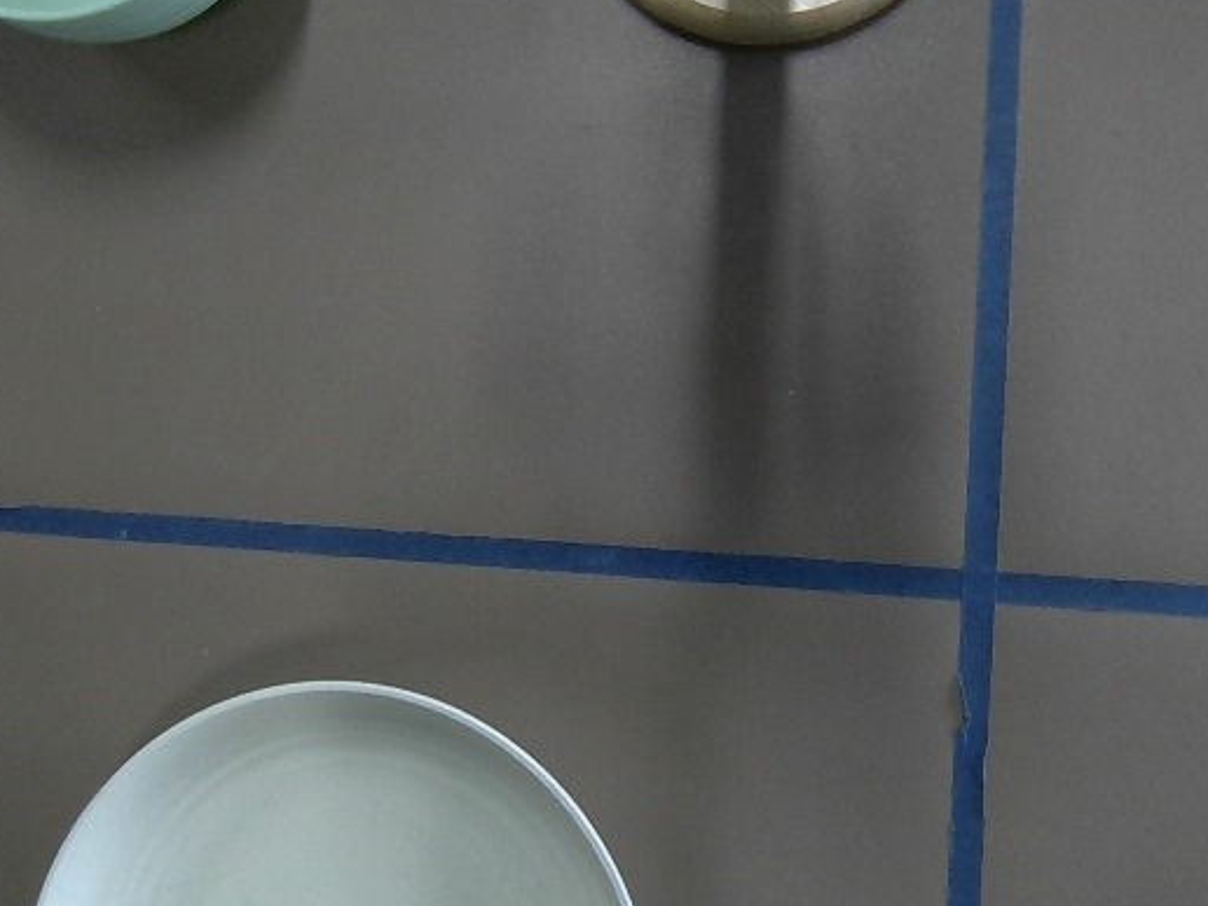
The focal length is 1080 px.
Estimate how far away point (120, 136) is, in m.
0.357
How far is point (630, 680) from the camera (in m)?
0.322
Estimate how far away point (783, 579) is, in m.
0.319
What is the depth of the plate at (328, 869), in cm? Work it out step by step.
True span ≈ 17.0 cm
Opposite edges: (52, 868), (616, 868)
Span in the image = 616 - 52 = 564 px
Depth = focal length × true span / span in the image = 1080 × 17.0 / 564 = 32.6 cm
